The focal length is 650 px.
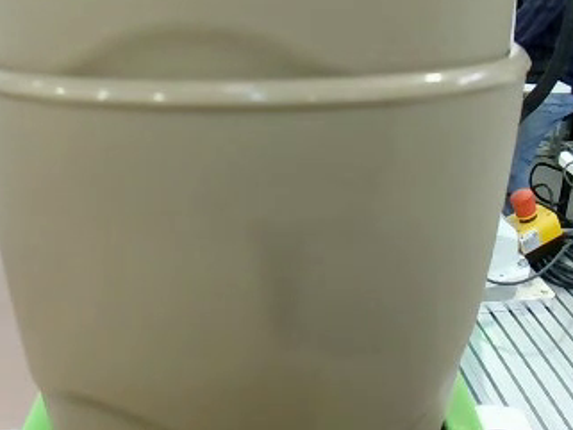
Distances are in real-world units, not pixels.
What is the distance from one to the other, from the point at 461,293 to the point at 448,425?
0.122ft

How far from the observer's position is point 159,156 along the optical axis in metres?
0.062

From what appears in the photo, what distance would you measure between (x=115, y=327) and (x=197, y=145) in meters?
0.025

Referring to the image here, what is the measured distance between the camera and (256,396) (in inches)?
2.97

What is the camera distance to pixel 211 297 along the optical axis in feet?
0.225

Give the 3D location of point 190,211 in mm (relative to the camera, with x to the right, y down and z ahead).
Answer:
(-10, 0, 64)

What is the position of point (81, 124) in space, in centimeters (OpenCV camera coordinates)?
(-2.0, -0.9, 6.1)

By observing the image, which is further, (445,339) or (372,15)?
(445,339)

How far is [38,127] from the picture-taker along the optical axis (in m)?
0.063

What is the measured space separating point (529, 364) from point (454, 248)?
75.1 cm

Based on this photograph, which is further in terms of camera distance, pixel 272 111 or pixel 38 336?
pixel 38 336

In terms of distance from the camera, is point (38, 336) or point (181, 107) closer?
point (181, 107)

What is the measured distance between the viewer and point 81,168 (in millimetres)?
64

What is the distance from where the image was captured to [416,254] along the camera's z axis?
0.072 m

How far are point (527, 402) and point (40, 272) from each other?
71.1 centimetres

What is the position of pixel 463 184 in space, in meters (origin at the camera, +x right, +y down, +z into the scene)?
(0.020, -0.003, 0.072)

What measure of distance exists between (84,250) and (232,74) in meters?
0.026

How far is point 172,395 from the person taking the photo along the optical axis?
0.075 m

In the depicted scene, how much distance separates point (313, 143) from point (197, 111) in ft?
0.038

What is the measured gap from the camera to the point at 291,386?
0.075m

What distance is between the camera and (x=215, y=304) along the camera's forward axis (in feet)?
0.226
